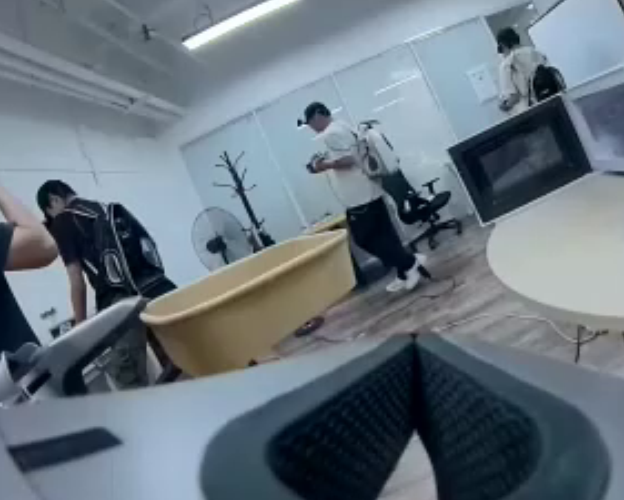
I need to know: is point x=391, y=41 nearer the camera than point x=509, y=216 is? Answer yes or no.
No.
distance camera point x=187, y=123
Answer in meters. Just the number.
4.23
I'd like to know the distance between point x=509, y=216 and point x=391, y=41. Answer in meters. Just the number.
3.79
